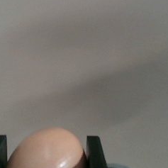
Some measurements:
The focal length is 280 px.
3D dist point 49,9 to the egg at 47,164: 156 mm.
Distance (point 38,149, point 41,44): 135 mm.
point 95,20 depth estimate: 263 mm.
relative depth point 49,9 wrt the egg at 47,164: 111 mm.
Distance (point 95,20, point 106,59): 42 mm.
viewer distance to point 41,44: 259 mm.
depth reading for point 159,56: 287 mm.
